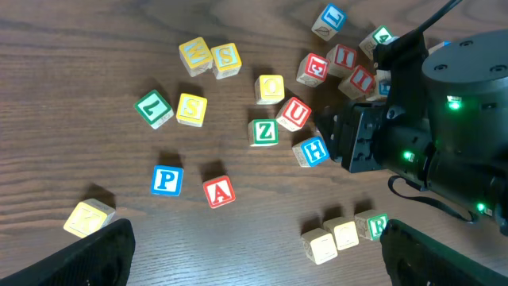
In top-left-origin pixel coordinates, would checking whether the y of the wooden block @ (318,242) is below the y of the cube @ (191,110) numerically return true?
Answer: No
Suppose someone rolled the cube @ (191,110) directly at the wooden block @ (318,242). Would it head toward the right or left of the photo?
Answer: Right
Moving a pointer leftward across the image, is the cube @ (191,110) reached after the wooden block @ (318,242)?
Answer: Yes
